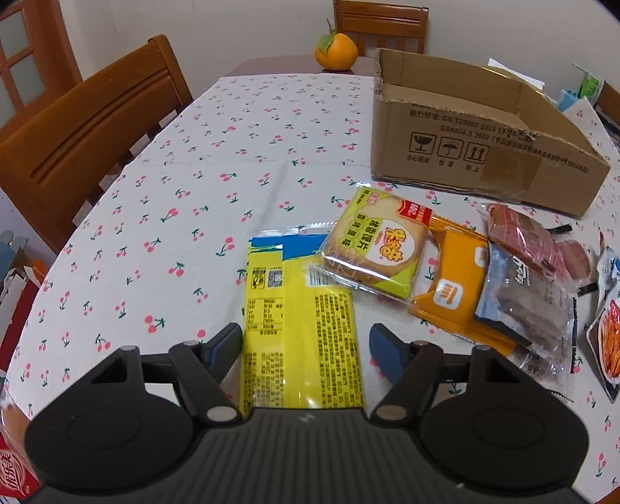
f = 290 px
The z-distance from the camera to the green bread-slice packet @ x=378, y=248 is 167 mm.
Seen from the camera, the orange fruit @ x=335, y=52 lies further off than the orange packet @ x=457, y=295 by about 272 mm.
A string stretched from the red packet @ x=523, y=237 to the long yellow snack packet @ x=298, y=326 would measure 148 mm.
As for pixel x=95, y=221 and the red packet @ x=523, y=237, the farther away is pixel x=95, y=221.
